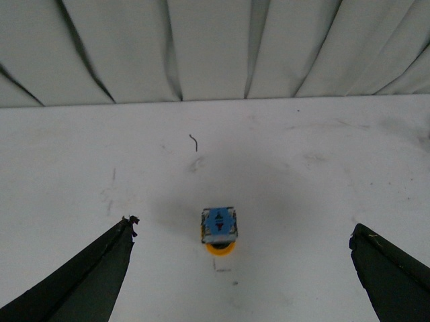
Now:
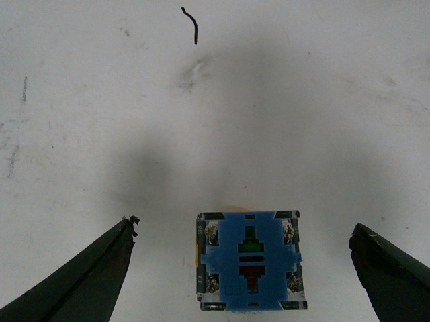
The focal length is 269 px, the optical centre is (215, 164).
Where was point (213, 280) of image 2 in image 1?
[207, 228]
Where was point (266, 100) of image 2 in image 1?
[230, 175]
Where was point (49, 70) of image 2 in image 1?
[126, 165]
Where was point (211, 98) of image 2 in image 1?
[204, 176]
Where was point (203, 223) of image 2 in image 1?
[203, 212]
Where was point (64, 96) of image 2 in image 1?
[133, 176]
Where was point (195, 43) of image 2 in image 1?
[196, 151]
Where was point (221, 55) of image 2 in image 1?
[208, 156]
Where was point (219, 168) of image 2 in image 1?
[209, 206]
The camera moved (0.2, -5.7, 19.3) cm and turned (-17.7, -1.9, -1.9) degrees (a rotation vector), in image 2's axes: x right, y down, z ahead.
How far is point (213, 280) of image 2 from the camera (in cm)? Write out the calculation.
Same point in image 1: (207, 228)
Lens distortion: small
Without the rotation = (207, 228) rotated by (17.7, 1.9, 1.9) degrees = (215, 144)
Shift in y = 144 − 280 = -136 px
Pixels from centre = 144 − 164 = -20 px
Depth = (focal length × move down − pixels from centre × move ahead) / shift = (269 × (-5.7) − (-20) × 19.3) / (-136) = (-1533.3 − (-386)) / (-136) = -1147.3 / (-136) = 8.4 cm
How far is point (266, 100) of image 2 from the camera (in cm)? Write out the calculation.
Same point in image 1: (230, 175)
Lens distortion: small
Without the rotation = (230, 175) rotated by (17.7, 1.9, 1.9) degrees = (241, 91)
Shift in x = 241 − 266 = -25 px
Pixels from centre = 241 − 215 = 26 px
Depth = (focal length × move right − pixels from centre × move ahead) / shift = (269 × 0.2 − 26 × 19.3) / (-25) = (53.8 − 501.8) / (-25) = -448 / (-25) = 17.9 cm
